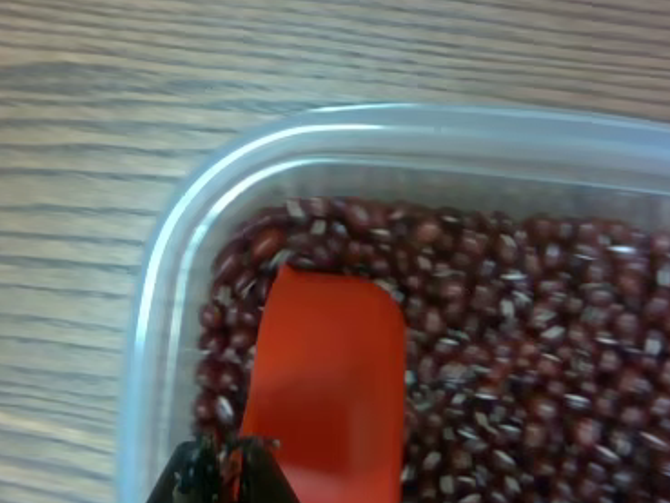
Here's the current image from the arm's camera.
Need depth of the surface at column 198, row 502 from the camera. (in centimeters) About 6.9cm.
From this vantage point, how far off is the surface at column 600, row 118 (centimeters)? Depth: 19.1cm.
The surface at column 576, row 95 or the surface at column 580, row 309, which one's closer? It's the surface at column 580, row 309.
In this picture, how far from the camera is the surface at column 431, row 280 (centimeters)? About 16.3cm.
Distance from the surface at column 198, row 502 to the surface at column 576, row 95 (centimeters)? About 17.2cm apart.
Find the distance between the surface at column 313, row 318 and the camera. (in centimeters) Approximately 13.7cm.
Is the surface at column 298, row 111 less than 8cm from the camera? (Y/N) N.
